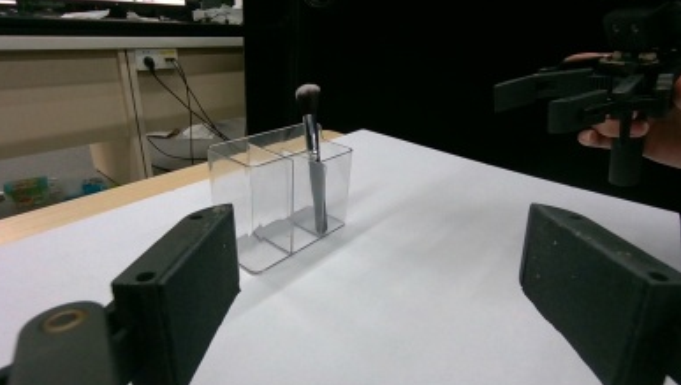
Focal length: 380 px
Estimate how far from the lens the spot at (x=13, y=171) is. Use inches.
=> 73.1 inches, roughly.
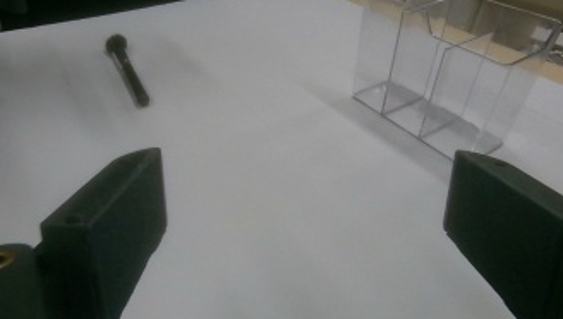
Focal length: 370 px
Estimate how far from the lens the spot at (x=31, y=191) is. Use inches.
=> 10.2 inches, roughly.
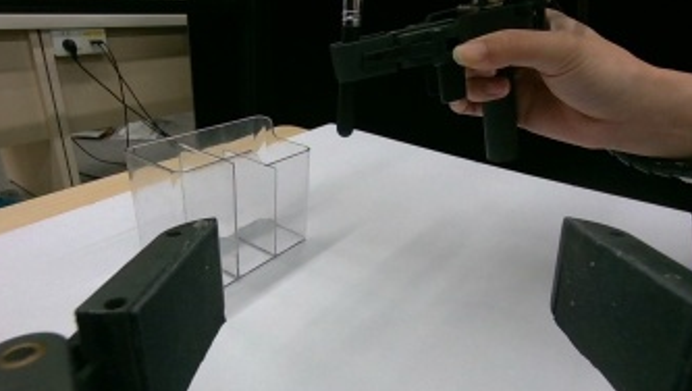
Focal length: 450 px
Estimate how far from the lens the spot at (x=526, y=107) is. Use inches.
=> 12.9 inches, roughly.
